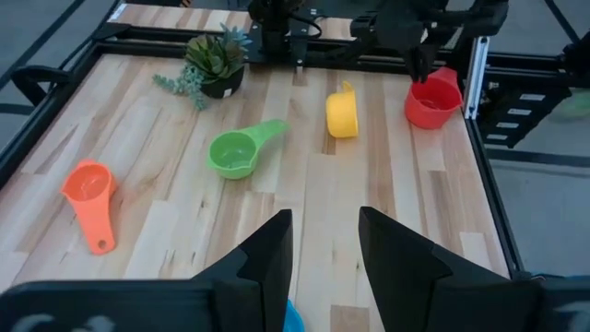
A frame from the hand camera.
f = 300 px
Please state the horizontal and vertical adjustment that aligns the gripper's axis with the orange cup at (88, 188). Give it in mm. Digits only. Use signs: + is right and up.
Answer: -310, -115
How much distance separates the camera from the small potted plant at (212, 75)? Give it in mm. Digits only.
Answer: 492
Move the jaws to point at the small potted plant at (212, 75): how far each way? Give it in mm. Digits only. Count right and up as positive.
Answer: -153, +34
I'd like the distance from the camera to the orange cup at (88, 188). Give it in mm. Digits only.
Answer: 423
